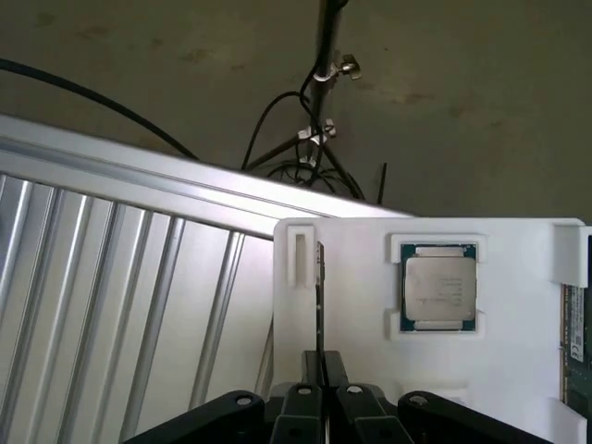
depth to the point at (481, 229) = 0.226 m
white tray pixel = (518, 370)
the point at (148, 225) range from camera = 0.237 m
